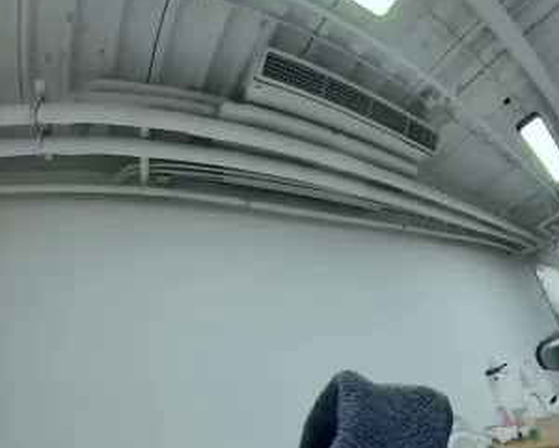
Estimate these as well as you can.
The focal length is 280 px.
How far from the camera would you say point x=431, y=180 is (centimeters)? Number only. 251.6
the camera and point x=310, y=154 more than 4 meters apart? no
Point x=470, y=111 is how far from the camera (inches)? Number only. 63.6
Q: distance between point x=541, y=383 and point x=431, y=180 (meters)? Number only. 2.541
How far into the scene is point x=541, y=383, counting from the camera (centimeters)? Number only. 172.0
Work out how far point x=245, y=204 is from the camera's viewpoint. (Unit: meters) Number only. 1.827
